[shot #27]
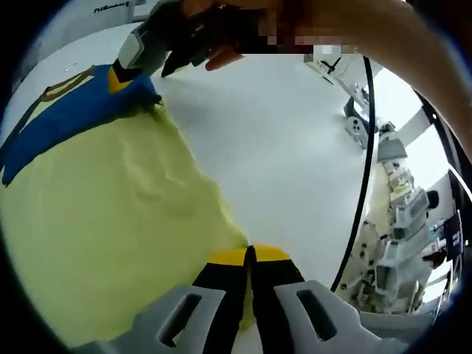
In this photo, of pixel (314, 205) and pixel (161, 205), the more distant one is pixel (314, 205).
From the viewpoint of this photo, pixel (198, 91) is 19 centimetres away.
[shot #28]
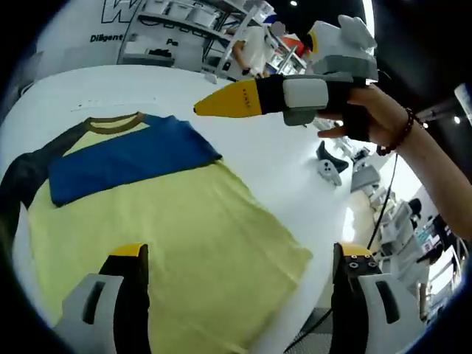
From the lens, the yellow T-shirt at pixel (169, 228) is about 16 centimetres away.
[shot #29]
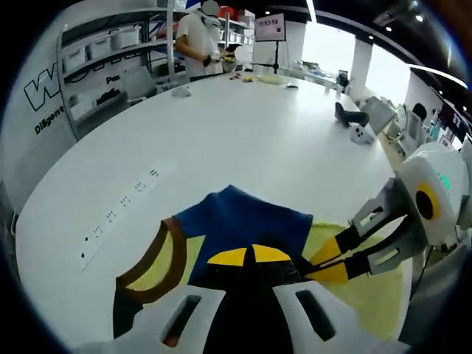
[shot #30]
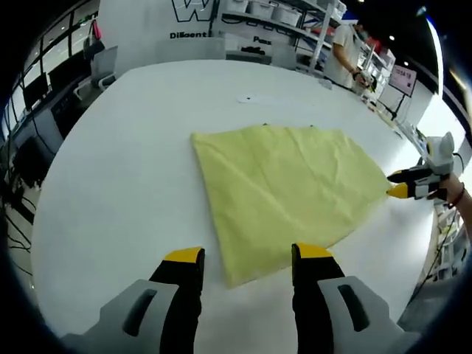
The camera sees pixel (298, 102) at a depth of 41 centimetres.
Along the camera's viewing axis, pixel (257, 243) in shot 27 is 13 centimetres out.
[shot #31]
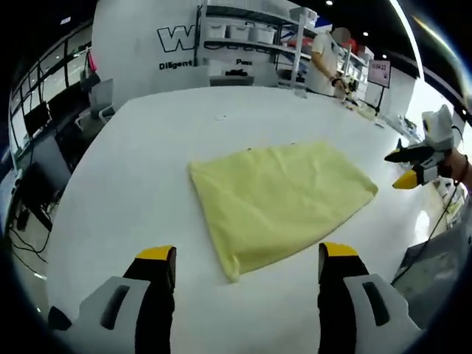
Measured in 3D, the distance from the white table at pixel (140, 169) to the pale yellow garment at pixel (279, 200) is 27 centimetres.
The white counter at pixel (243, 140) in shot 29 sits 37 centimetres from the camera.
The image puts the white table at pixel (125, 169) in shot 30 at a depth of 17 centimetres.
